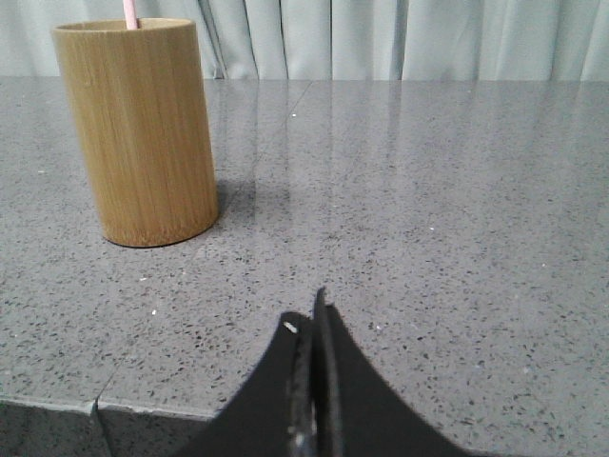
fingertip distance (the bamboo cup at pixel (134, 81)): 19.9 centimetres
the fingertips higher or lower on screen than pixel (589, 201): lower
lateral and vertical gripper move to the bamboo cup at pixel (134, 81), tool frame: left 9.5 centimetres, then up 5.0 centimetres
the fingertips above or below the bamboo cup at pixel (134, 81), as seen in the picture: below
